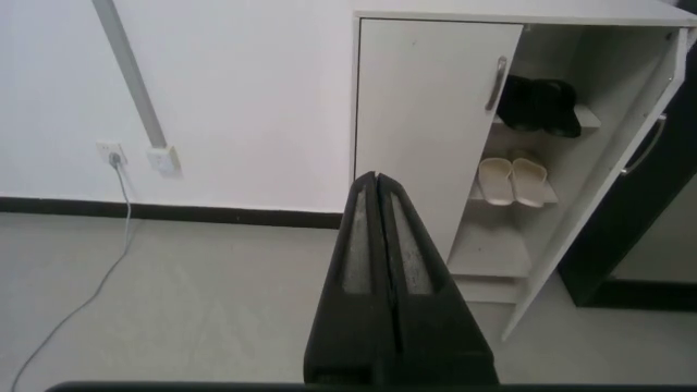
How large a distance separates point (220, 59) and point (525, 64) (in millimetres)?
651

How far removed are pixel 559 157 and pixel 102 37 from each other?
1.001 metres

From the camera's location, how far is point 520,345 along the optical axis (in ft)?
2.832

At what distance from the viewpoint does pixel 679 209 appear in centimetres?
69.5

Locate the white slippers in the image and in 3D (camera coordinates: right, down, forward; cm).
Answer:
[517,181], at (37.3, -4.2, 78.5)

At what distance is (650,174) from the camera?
69.0 centimetres

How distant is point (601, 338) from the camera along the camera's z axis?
88.1cm

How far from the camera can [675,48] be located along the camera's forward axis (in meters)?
0.484

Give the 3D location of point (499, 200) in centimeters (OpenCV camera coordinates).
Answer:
(31.1, 0.1, 73.6)

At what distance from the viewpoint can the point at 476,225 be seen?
3.144 ft

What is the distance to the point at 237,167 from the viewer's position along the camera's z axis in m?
0.970

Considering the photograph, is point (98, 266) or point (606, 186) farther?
point (98, 266)

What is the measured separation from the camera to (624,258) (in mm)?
803

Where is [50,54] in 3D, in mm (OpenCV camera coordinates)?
(-656, -322, 792)

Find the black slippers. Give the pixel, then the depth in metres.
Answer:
[541,103], 0.648 metres

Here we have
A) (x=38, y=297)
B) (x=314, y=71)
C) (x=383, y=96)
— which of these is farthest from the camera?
(x=38, y=297)

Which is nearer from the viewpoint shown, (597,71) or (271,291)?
(597,71)

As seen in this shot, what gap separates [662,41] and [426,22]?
1.117 ft

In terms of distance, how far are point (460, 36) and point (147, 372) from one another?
0.901 meters
